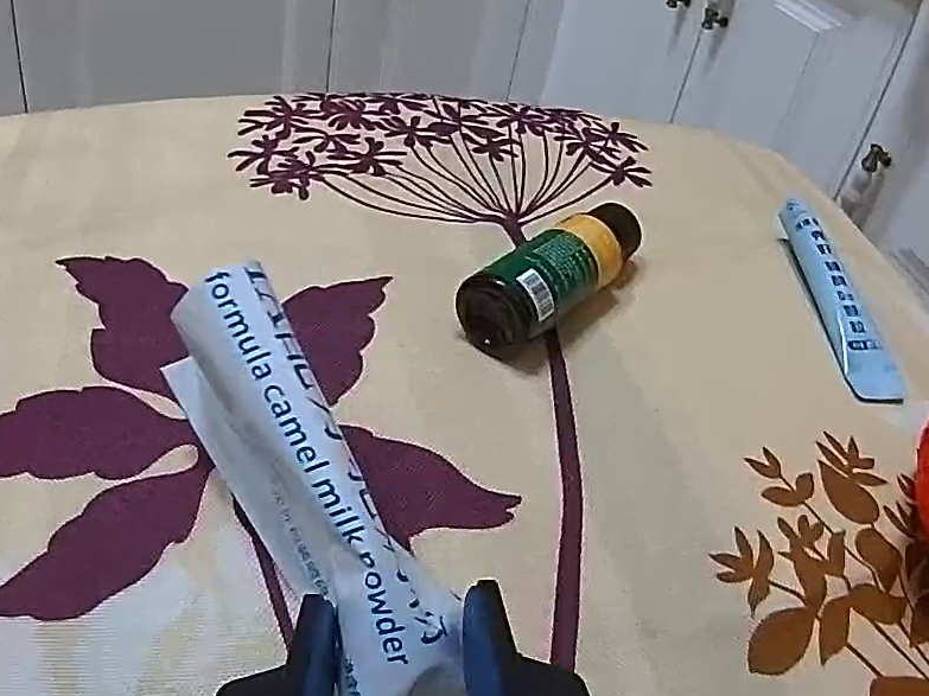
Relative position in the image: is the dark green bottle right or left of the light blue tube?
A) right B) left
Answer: B)
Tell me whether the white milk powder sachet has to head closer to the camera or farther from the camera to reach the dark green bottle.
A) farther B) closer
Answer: A)
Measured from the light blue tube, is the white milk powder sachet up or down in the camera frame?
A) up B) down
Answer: B)
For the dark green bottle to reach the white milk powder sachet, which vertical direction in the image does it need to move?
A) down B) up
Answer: A)
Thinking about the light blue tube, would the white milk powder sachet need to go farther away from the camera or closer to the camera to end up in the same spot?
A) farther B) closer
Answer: A)
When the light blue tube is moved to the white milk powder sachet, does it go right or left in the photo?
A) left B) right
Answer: A)
